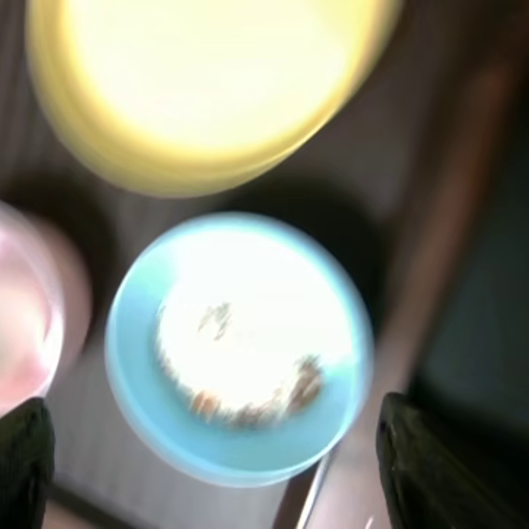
| jaw tips to the yellow plate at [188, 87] forward along the gripper's axis | 19.4 cm |
| planar end effector move to the yellow plate | 1.0 cm to the left / 5.1 cm up |
| measured fingertip distance to the blue bowl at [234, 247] | 15.6 cm |
